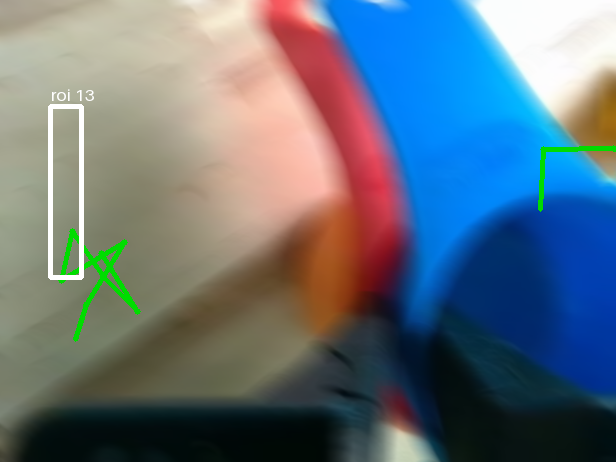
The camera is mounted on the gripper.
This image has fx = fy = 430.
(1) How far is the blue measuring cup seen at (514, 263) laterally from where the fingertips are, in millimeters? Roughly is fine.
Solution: 31 millimeters right
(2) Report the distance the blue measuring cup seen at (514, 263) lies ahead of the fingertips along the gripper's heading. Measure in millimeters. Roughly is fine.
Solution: 13 millimeters
